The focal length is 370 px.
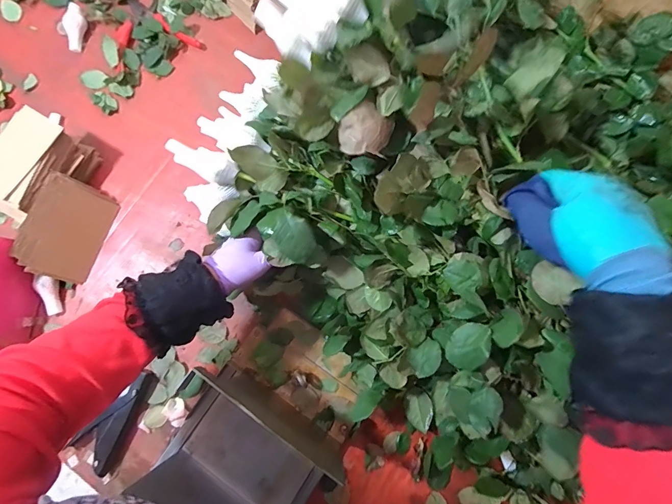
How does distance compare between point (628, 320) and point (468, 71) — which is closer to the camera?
point (628, 320)

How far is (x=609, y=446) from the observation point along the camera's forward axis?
26.2cm

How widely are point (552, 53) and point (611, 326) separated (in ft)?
1.22

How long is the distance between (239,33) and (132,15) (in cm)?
20.6

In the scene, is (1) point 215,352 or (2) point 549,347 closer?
(2) point 549,347

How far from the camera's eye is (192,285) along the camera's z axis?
0.41 metres

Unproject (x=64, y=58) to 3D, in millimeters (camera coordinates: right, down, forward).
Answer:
(-504, -358, 685)

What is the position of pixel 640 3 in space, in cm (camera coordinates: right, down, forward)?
(35.9, -29.3, 43.4)

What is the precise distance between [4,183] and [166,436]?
468 mm

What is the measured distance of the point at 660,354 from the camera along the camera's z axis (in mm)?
230

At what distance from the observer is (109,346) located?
1.204ft

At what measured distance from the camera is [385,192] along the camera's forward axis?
37.2 cm

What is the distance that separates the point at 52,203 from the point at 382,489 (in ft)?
2.17

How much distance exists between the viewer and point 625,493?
24.4 centimetres

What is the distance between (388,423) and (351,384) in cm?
8.4

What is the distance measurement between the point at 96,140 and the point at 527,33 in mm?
696

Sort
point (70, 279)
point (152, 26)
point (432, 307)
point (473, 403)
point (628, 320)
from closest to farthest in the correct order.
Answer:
point (628, 320) < point (473, 403) < point (432, 307) < point (70, 279) < point (152, 26)

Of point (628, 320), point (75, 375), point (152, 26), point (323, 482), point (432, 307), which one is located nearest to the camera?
point (628, 320)

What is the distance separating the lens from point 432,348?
41.9 cm

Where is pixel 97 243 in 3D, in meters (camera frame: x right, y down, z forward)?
(-0.396, -0.014, 0.614)

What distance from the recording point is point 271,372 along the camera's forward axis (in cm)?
55.2

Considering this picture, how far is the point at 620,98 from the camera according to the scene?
0.46m

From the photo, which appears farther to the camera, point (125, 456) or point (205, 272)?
point (125, 456)
